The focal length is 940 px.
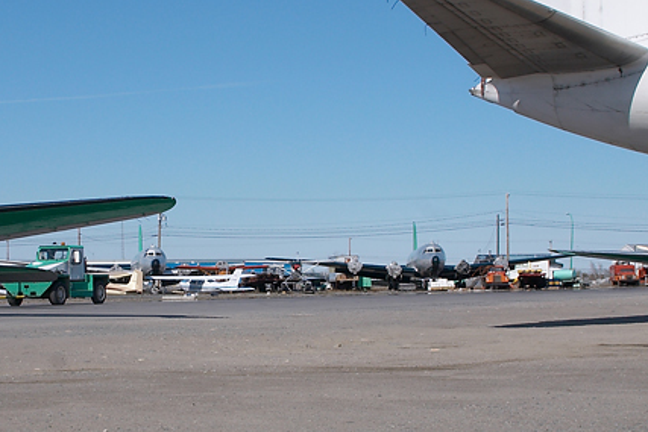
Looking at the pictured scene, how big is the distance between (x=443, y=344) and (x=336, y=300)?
3171cm

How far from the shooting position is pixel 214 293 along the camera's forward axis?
239 ft

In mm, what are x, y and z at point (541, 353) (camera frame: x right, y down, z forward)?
(2593, 1689, 12144)

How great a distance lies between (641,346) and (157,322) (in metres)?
10.7

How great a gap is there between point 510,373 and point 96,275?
126ft

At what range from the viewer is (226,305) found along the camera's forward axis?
38.7 meters

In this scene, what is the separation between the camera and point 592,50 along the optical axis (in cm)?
1647

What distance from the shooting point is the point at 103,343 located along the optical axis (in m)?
13.8

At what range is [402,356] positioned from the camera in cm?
1182

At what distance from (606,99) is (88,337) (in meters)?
9.71

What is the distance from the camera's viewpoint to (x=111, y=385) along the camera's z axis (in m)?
8.41

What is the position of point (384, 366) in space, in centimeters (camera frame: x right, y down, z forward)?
(63, 165, 1061)

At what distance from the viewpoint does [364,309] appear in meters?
29.2

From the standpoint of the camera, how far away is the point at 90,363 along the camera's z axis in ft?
34.8

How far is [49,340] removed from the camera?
14.4m

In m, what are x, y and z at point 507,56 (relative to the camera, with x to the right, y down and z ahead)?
(3.09, -2.75, 16.90)
